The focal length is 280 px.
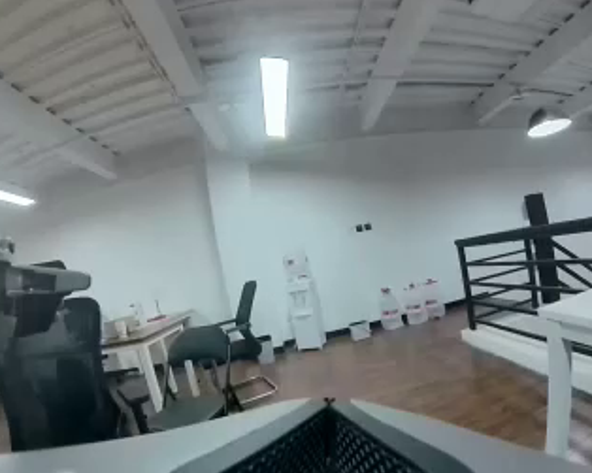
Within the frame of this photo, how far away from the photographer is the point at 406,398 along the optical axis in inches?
63.09

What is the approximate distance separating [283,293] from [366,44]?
9.589ft

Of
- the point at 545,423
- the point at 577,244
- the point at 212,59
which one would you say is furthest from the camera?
the point at 577,244

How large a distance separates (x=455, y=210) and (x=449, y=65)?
195.2 cm

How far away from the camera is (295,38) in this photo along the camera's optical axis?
2.326 m

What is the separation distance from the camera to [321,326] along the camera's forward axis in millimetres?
3376

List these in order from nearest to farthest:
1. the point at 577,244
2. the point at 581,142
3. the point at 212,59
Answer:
the point at 212,59
the point at 577,244
the point at 581,142

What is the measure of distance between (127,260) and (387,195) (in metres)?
3.593

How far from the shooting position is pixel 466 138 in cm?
377.2

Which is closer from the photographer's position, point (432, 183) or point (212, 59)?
point (212, 59)

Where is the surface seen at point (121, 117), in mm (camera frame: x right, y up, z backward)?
(-1954, 1340, -2896)

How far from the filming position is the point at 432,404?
1.434 m

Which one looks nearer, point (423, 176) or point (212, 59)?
point (212, 59)

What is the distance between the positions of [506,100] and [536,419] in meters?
3.810

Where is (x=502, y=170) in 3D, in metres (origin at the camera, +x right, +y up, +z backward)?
(3.189, 1.118, -3.743)

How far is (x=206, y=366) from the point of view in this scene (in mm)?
2027

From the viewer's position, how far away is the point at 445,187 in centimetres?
372.5

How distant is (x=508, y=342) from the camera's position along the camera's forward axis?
1754 mm

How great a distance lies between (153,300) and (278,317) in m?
1.656

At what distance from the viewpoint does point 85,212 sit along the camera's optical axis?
3.610 metres

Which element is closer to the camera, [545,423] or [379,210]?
[545,423]

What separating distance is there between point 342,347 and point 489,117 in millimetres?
3874

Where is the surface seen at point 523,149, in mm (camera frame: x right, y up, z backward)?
(3688, 1546, -3770)
